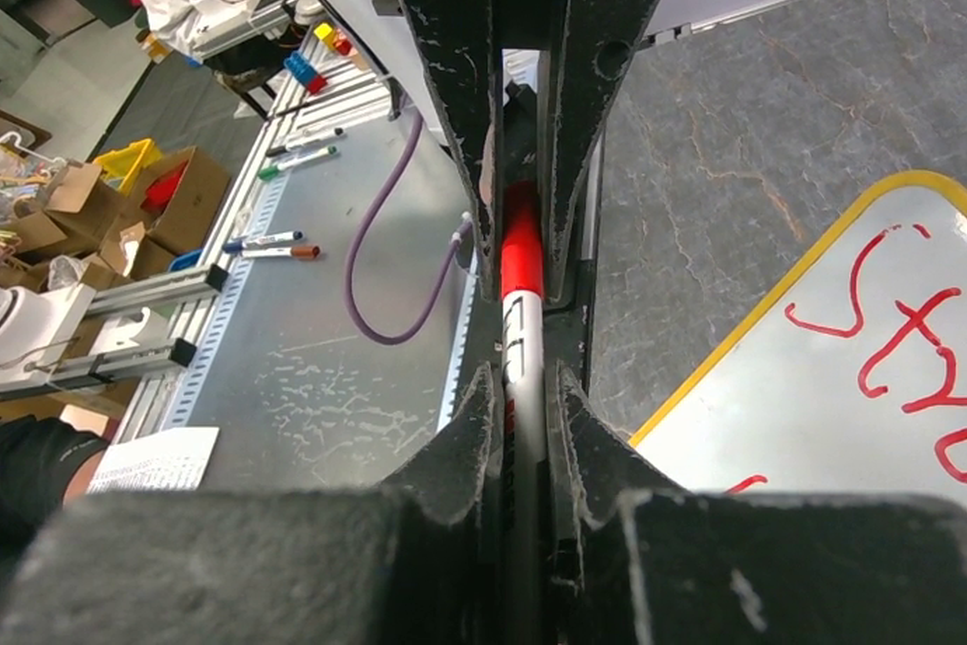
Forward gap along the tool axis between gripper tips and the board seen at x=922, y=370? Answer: ~3.8 cm
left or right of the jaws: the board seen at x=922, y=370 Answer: right
